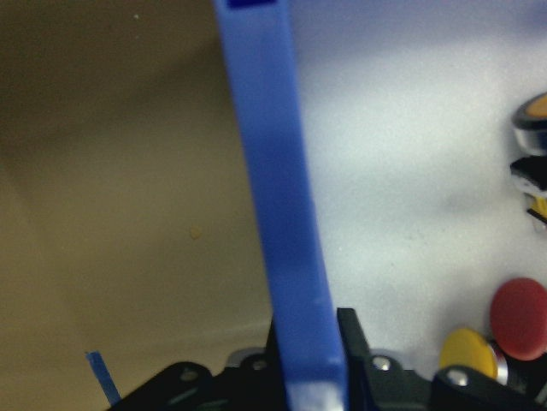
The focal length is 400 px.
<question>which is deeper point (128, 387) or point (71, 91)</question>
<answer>point (128, 387)</answer>
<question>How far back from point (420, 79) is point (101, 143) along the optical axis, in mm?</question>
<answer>48</answer>
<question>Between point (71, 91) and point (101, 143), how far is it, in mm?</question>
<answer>29</answer>
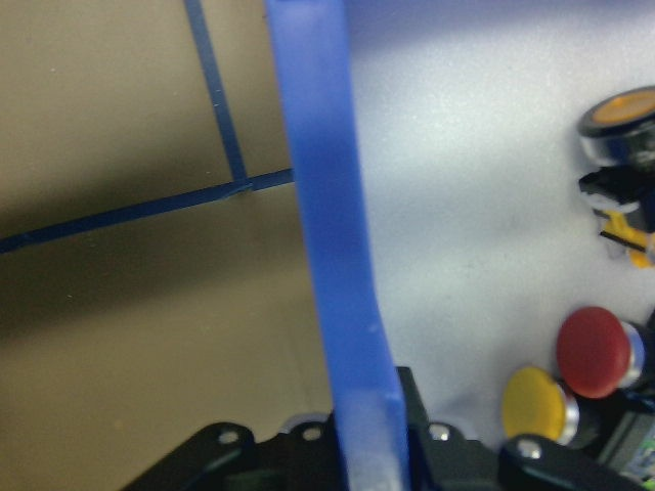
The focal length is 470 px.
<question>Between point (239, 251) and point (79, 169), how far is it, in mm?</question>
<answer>121</answer>
